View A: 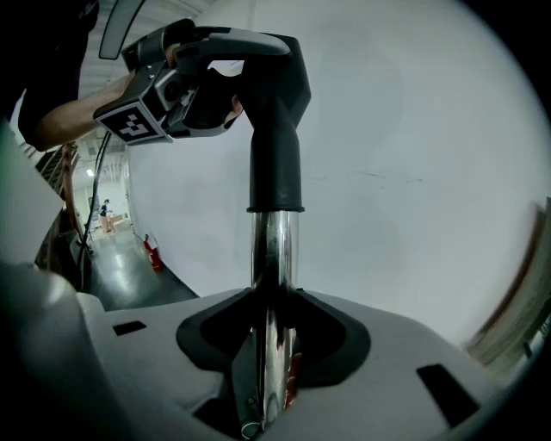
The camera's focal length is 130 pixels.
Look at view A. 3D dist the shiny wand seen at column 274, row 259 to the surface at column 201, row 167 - 54.4 cm.
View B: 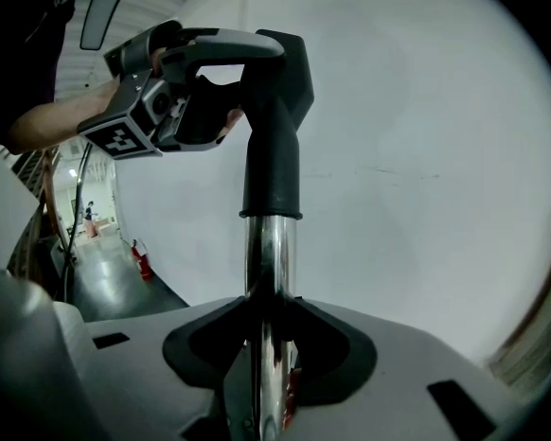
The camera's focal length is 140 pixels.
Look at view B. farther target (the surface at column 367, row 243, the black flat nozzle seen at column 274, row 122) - The surface at column 367, row 243.
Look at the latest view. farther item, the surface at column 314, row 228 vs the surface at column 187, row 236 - The surface at column 187, row 236.
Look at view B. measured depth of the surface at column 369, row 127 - 22.6 cm.
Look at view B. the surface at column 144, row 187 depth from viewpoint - 76.6 cm.
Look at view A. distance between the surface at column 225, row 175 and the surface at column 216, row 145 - 12.1 cm.
